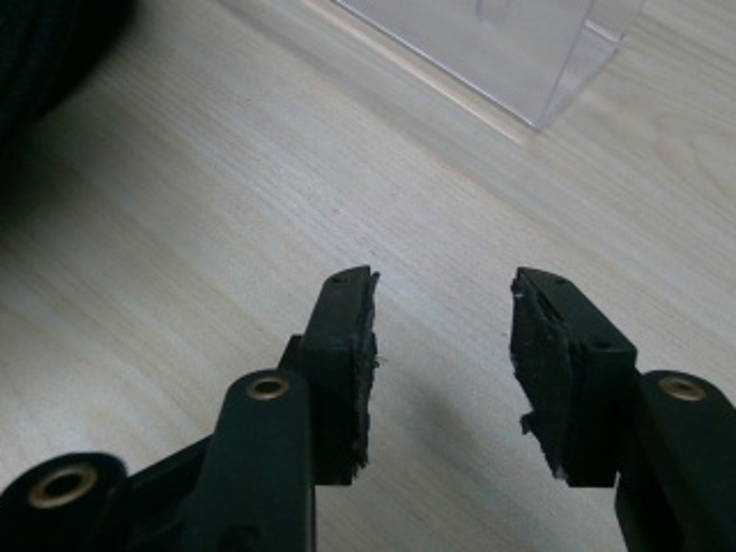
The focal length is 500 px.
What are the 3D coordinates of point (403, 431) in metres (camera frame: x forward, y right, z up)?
(0.133, 0.010, -0.041)

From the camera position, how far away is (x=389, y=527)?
123 millimetres

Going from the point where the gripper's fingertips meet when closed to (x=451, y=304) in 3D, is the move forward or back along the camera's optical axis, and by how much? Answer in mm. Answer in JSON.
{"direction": "forward", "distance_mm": 37}

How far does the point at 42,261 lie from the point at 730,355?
0.21 meters

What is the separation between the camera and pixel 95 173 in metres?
0.17

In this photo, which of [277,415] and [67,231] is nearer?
[277,415]

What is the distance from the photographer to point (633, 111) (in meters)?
0.18

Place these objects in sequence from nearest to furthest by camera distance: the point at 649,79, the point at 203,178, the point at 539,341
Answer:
1. the point at 539,341
2. the point at 203,178
3. the point at 649,79

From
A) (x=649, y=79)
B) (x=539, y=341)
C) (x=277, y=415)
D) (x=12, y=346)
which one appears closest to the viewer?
(x=277, y=415)

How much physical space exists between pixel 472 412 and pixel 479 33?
125 mm

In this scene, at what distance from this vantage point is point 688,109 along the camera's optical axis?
18.6cm

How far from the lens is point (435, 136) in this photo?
0.579 ft

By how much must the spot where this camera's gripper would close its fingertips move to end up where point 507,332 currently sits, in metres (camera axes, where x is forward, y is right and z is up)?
(0.034, 0.025, -0.010)

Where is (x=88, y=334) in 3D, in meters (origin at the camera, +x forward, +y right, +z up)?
(0.143, -0.077, -0.016)

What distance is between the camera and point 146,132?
17.4 centimetres

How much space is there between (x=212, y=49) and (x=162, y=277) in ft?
0.31

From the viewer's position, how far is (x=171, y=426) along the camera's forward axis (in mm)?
133

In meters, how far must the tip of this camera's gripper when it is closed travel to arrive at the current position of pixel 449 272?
0.04

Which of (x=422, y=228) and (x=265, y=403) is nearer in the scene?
(x=265, y=403)

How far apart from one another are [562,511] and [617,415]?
0.07 m

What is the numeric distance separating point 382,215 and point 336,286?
0.07 metres

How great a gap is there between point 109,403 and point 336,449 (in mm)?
86

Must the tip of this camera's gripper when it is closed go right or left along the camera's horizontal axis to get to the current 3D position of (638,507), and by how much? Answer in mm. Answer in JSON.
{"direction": "right", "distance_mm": 21}

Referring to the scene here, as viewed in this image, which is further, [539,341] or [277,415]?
[539,341]

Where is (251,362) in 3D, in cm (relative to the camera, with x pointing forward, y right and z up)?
(14.1, -3.2, -2.4)

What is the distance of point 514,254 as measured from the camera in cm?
15.7

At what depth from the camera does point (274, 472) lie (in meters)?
0.06
